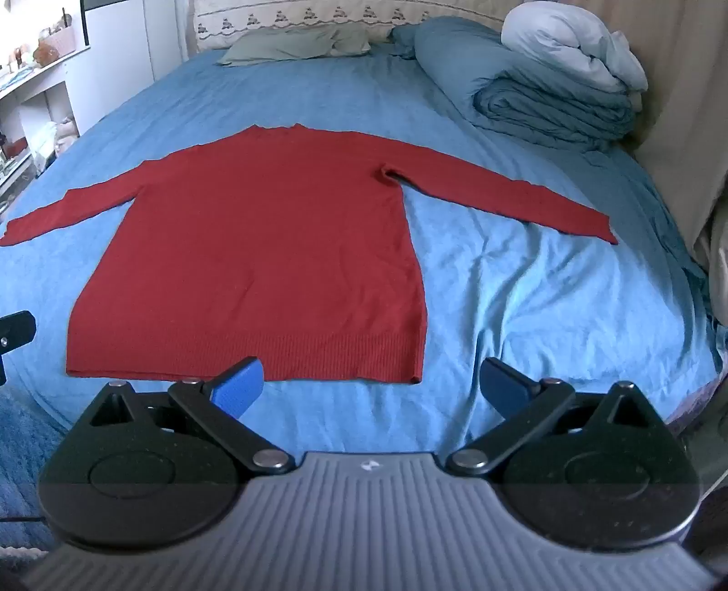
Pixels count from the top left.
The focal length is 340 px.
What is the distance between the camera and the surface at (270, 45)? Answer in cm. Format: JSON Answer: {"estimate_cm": 119.0}
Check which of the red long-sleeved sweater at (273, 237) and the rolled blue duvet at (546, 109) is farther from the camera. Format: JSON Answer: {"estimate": "rolled blue duvet"}
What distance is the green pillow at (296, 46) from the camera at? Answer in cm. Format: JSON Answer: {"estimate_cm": 120.6}
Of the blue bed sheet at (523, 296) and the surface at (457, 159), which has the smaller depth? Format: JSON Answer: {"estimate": "blue bed sheet at (523, 296)"}
